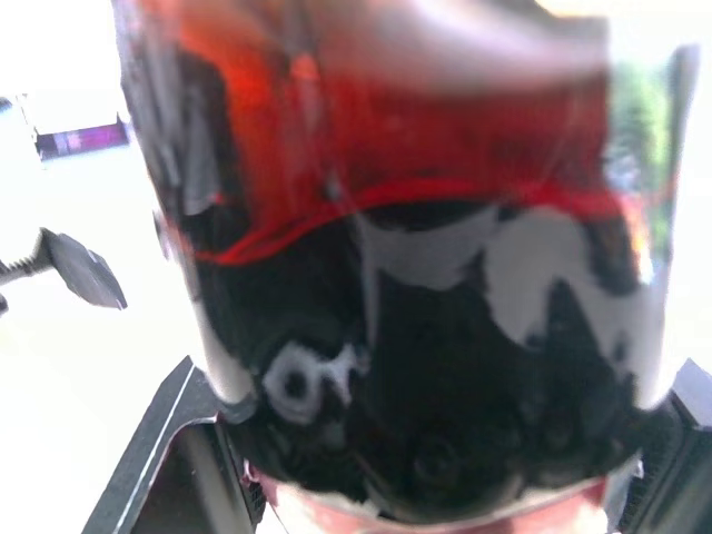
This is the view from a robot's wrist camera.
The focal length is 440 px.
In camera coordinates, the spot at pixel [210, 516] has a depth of 6.6 centimeters.
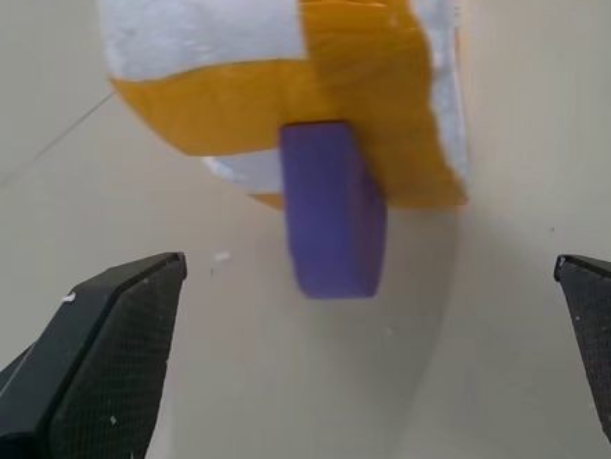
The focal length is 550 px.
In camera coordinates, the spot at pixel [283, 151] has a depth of 13.9 centimeters.
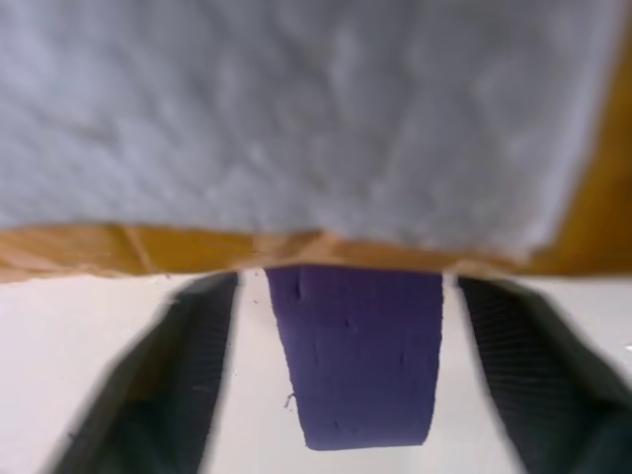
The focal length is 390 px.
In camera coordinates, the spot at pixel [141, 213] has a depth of 5.7 centimeters.
